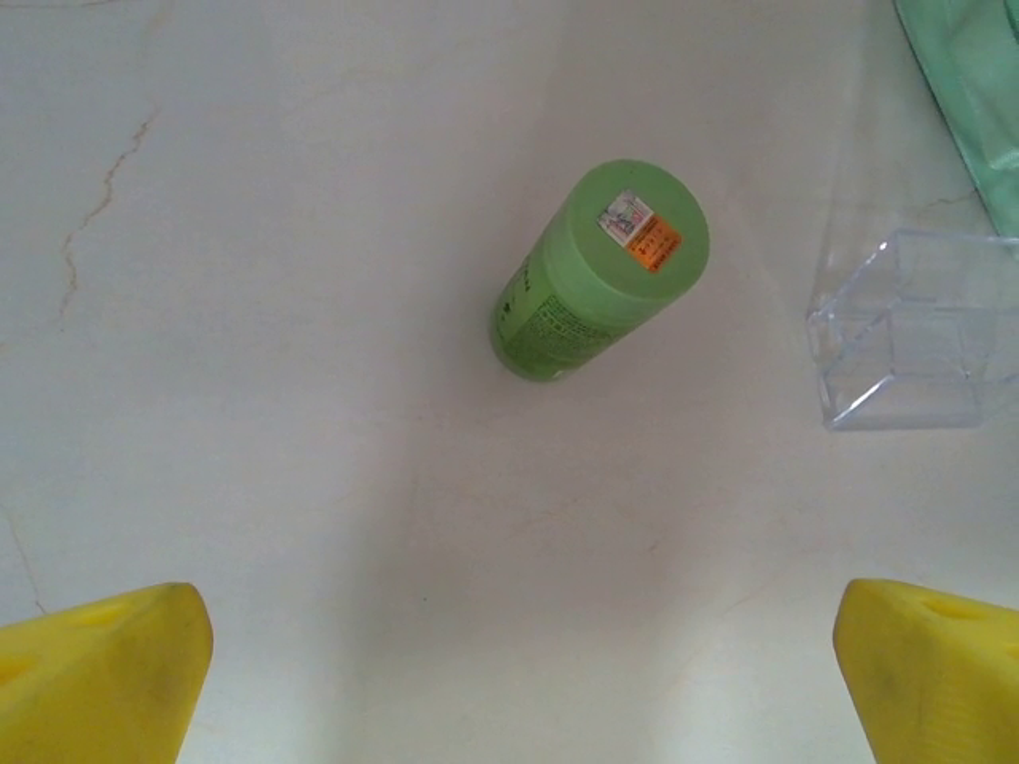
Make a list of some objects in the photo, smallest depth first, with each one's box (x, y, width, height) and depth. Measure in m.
- green bottle: [490, 161, 219, 219]; 0.192 m
- clear plastic box: [807, 229, 212, 201]; 0.355 m

